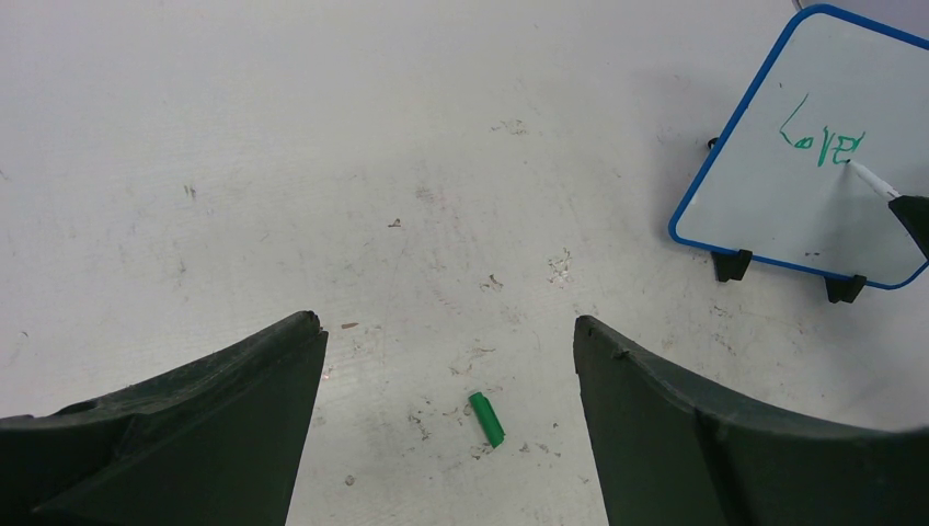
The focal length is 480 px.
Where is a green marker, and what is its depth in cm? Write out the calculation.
Position in the image: (479, 400)
Edge pixels: (474, 393), (500, 444)
Size in pixels = √((500 − 474)² + (444 − 393)²) = 57 px
Physical size ≈ 4.3 cm
Depth = focal length × physical size / size in pixels = 480 × 4.3 / 57 = 36.2 cm
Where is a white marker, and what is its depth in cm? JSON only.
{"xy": [885, 191], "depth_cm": 40.4}
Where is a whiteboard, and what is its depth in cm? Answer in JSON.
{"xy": [834, 106], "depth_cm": 38.3}
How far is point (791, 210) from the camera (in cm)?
44.1
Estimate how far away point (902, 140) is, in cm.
40.6
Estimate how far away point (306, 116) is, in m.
0.398
